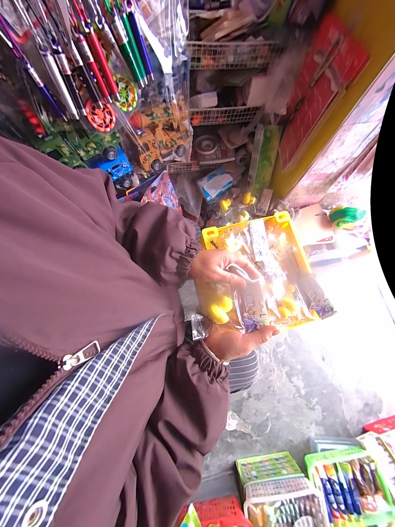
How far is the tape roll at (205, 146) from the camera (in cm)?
60.0
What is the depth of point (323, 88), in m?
0.429
